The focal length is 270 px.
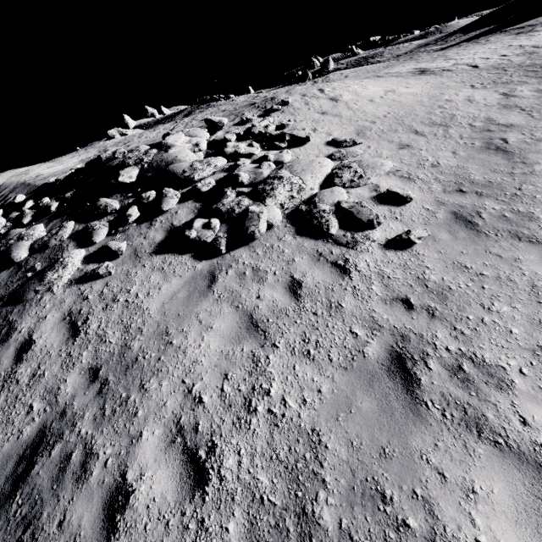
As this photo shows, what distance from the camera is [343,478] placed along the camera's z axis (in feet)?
10.4

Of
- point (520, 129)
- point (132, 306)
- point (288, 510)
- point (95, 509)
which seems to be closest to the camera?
point (288, 510)

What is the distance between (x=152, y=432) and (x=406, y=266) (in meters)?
5.31

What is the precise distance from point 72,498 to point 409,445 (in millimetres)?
4417

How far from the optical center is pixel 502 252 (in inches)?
203

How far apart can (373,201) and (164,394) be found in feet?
21.1

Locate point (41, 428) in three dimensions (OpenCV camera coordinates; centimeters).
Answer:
(-383, 263, 452)

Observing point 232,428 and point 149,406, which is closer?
point 232,428

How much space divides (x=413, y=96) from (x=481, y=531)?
613 inches

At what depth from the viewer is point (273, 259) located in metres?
6.19

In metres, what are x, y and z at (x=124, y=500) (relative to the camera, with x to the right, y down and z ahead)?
(-1.86, 2.90, 3.43)

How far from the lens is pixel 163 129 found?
27.6 meters

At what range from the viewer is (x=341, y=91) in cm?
1480

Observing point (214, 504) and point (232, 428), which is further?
point (232, 428)

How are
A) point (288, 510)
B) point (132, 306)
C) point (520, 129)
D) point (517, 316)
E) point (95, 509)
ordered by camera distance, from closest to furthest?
point (288, 510) < point (95, 509) < point (517, 316) < point (132, 306) < point (520, 129)

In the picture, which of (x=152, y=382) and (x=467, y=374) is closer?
(x=467, y=374)

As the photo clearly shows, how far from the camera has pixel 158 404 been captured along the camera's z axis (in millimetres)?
4246

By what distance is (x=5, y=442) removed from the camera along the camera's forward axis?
4.48 metres

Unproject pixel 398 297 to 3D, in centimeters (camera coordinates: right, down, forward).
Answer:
(232, 49, 494)

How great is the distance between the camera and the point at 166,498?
133 inches

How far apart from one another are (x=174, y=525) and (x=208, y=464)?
0.67 metres

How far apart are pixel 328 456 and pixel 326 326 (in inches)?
76.7

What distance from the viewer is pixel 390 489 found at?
9.78 ft
